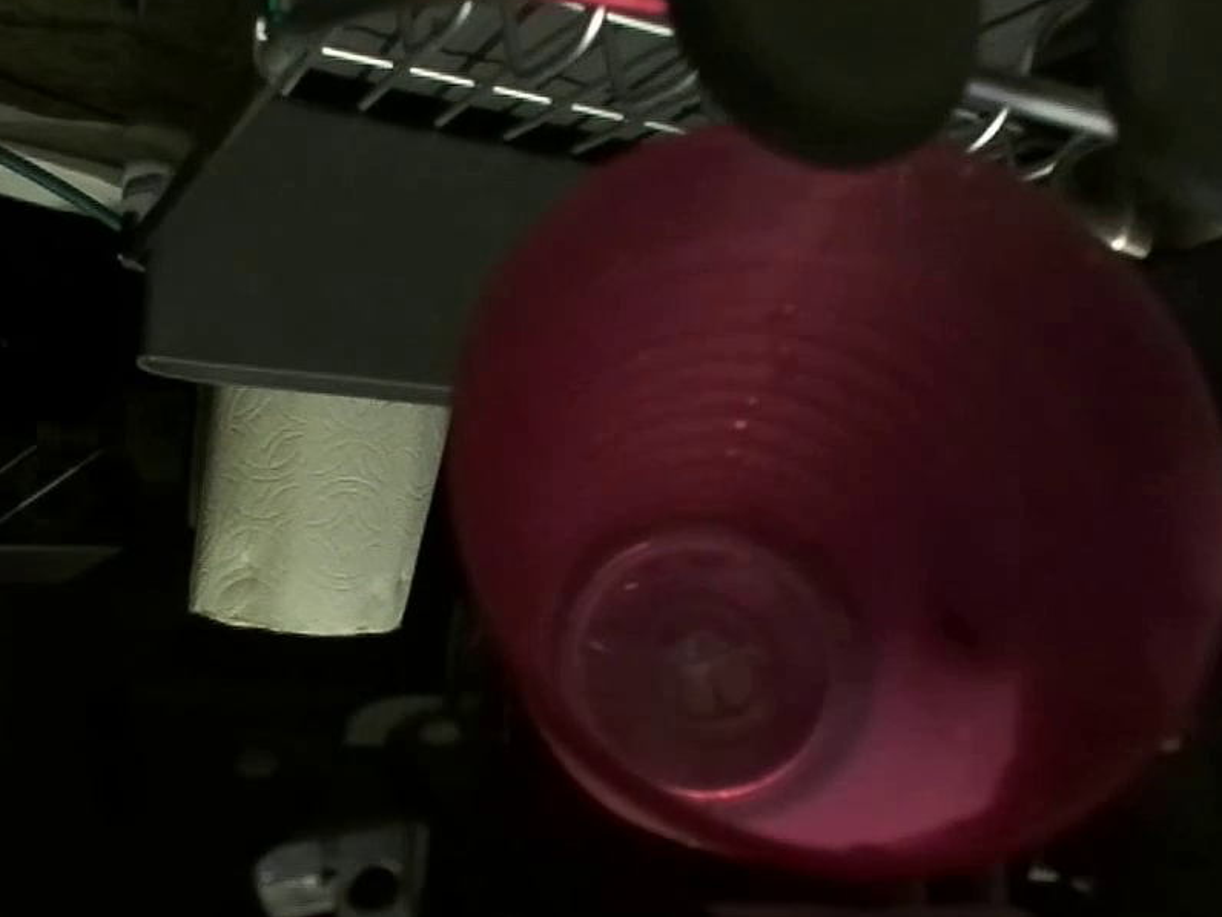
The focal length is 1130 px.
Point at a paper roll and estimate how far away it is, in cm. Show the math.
Pixel: (323, 464)
Edges: (199, 503), (425, 526)
Apparent size = √((425 - 199)² + (526 - 503)²) = 227 px
Actual size ≈ 13.1 cm
Distance from the camera = focal length × actual size / apparent size = 1130 × 13.1 / 227 = 65.2 cm
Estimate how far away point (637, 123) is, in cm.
45.5
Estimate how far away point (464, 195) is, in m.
0.47
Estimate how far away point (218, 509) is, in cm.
63.5
